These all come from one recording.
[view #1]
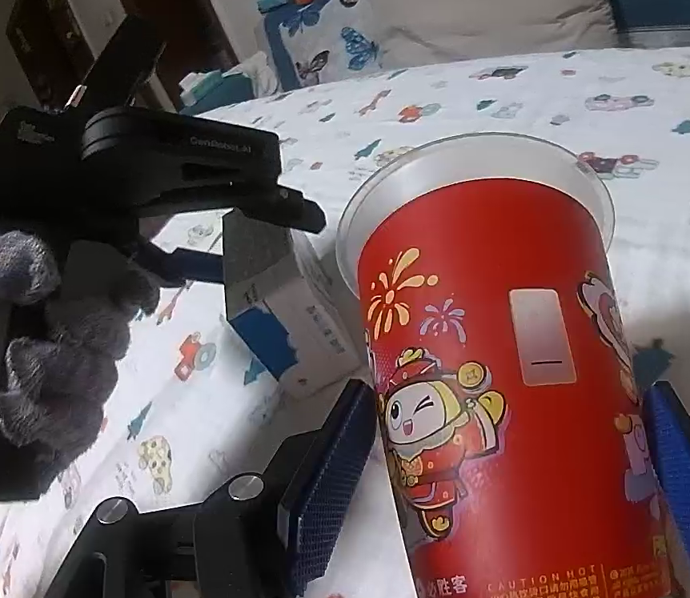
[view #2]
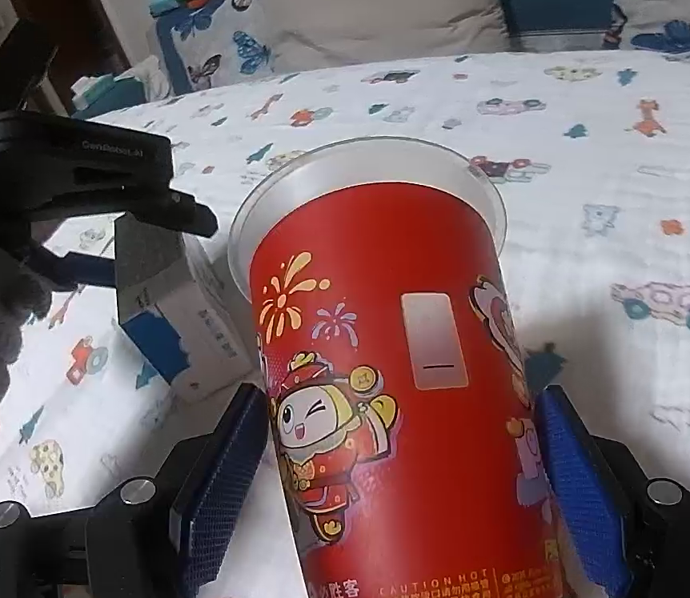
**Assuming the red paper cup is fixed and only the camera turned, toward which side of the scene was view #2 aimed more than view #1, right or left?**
right

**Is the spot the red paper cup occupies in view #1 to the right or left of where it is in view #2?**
right

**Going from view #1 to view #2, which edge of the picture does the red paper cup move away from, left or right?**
right

